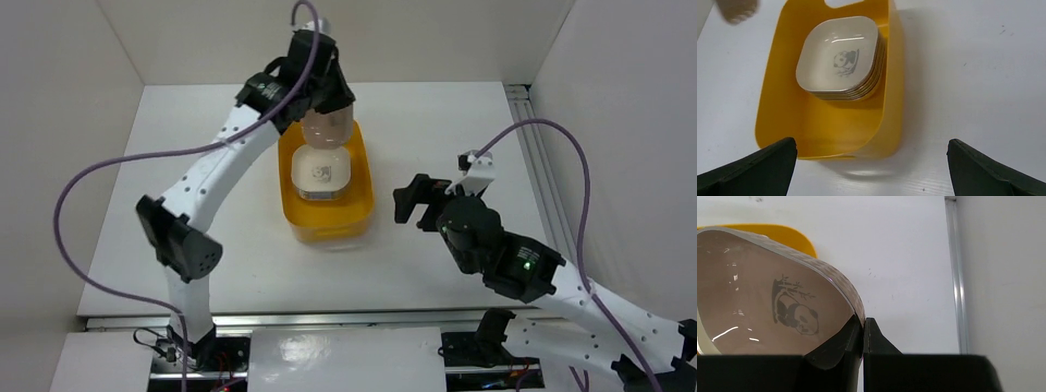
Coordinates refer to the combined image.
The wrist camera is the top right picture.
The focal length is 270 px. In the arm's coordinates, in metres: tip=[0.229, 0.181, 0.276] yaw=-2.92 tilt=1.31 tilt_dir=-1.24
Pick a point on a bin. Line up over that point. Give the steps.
Bin: pixel (827, 123)
Going straight down, the gripper lands at: (951, 194)
Offset right in the image ≈ -0.205 m
Offset up in the image ≈ 0.131 m
Image right, in the arm's axes = (cos(yaw), sin(yaw)) = (cos(-2.92), sin(-2.92)) = (-0.976, -0.220)
Image up, in the arm's axes = (-sin(yaw), cos(yaw)) = (0.220, -0.976)
Move = offset right * image right + offset up * image up = -0.205 * (-0.976, -0.220) + 0.131 * (0.220, -0.976) = (0.229, -0.083) m
Goal = tip + move = (0.229, 0.181) + (0.229, -0.083) = (0.458, 0.098) m
Length of the move = sqrt(0.229^2 + (-0.083)^2) = 0.244 m
Lined up to begin with (within 0.02 m)? 0.244 >= 0.02, so no
